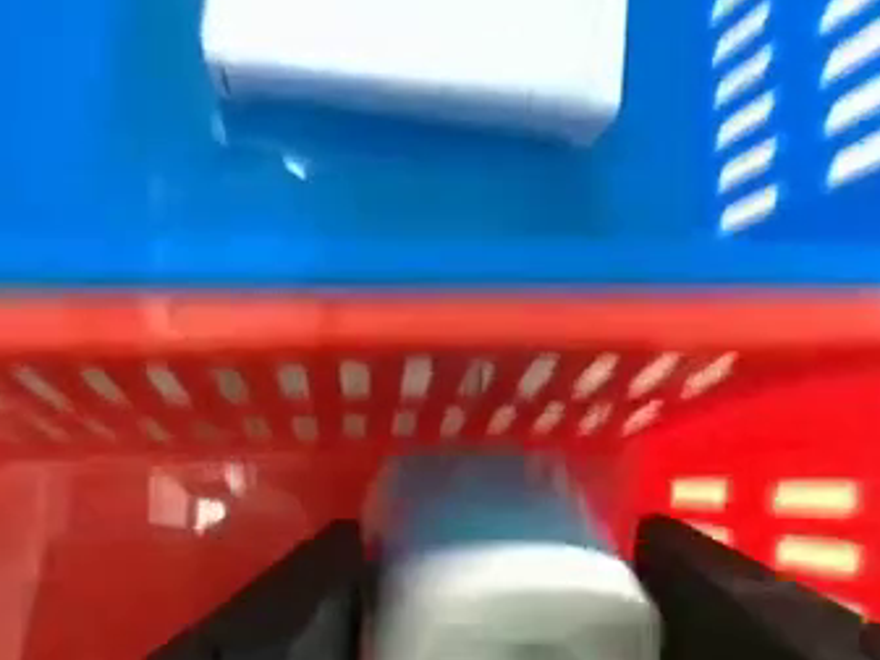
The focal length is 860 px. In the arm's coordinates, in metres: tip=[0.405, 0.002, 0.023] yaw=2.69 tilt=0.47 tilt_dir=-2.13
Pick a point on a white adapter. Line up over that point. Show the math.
White adapter: pixel (506, 645)
Going straight down, the gripper lands at: (519, 560)
Offset right in the picture ≈ -0.005 m
Offset up in the picture ≈ -0.007 m
Picture right, in the arm's axes = (cos(yaw), sin(yaw)) = (cos(2.69), sin(2.69)) = (-0.900, 0.436)
Picture up, in the arm's axes = (-sin(yaw), cos(yaw)) = (-0.436, -0.900)
Move = offset right · picture right + offset up · picture up = -0.005 · (-0.900, 0.436) + (-0.007) · (-0.436, -0.900) = (0.008, 0.004) m
New position = tip + move = (0.405, 0.002) + (0.008, 0.004) = (0.413, 0.006) m
Distance to move = √(0.008² + 0.004²) = 0.009 m
Lined up to begin with (within 0.02 m)? 0.009 < 0.02, so yes
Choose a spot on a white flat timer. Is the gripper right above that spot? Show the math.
White flat timer: pixel (417, 45)
Going straight down, the gripper lands at: (519, 560)
Offset right in the picture ≈ -0.014 m
Offset up in the picture ≈ 0.075 m
Picture right, in the arm's axes = (cos(yaw), sin(yaw)) = (cos(2.69), sin(2.69)) = (-0.900, 0.436)
Picture up, in the arm's axes = (-sin(yaw), cos(yaw)) = (-0.436, -0.900)
Move = offset right · picture right + offset up · picture up = -0.014 · (-0.900, 0.436) + 0.075 · (-0.436, -0.900) = (-0.020, -0.074) m
New position = tip + move = (0.405, 0.002) + (-0.020, -0.074) = (0.385, -0.072) m
Distance to move = √((-0.020)² + (-0.074)²) = 0.077 m
Lined up (within 0.02 m)? 0.077 ≥ 0.02, so no
